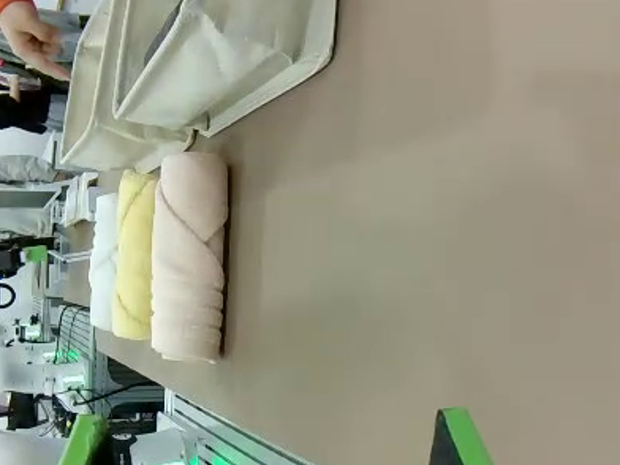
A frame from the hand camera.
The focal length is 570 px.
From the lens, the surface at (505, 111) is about three hundred one millimetres away.
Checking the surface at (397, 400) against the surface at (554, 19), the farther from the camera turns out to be the surface at (397, 400).
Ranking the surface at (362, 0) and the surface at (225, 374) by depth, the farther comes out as the surface at (225, 374).
